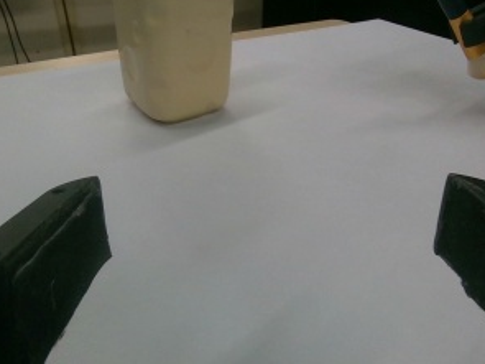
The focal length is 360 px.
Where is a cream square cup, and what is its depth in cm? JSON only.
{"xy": [175, 43], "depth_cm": 27.1}
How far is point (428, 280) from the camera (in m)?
0.19
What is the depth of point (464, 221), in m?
0.08
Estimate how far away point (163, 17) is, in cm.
25.7
